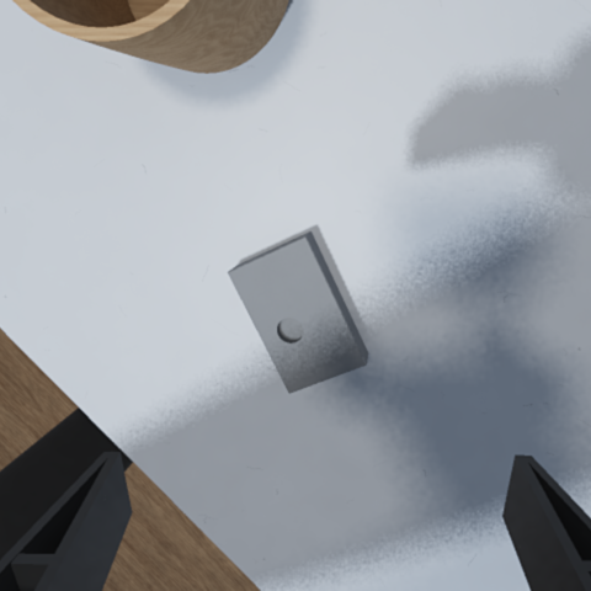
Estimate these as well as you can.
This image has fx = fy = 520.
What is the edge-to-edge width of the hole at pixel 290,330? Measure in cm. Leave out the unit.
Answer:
1.4
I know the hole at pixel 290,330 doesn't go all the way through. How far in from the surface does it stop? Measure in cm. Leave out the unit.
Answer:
0.5
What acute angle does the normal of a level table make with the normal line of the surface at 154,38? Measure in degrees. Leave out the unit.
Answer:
90
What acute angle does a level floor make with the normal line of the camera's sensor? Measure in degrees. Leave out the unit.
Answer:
71
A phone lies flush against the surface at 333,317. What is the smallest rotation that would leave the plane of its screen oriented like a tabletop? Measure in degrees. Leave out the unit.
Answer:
0
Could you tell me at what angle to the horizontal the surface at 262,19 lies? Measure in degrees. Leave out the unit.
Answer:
88
